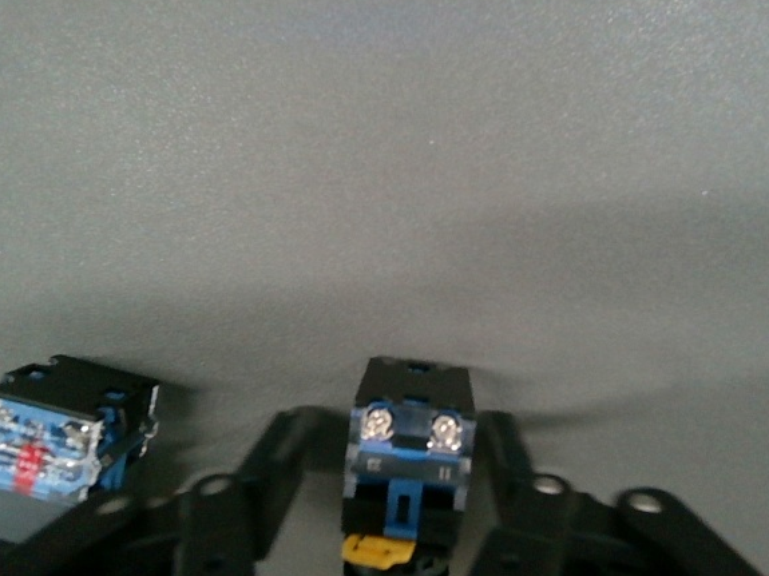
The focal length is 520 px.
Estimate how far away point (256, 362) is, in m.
0.155
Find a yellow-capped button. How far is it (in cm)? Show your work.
Pixel: (380, 553)
Edge pixels: (343, 548), (410, 557)
Apparent size = √((410 - 343)² + (557 - 548)²) = 68 px
Physical size ≈ 1.6 cm
Distance from the camera = focal length · physical size / apparent size = 520 · 1.6 / 68 = 12.2 cm
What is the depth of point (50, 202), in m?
0.149
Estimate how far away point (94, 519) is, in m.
0.101
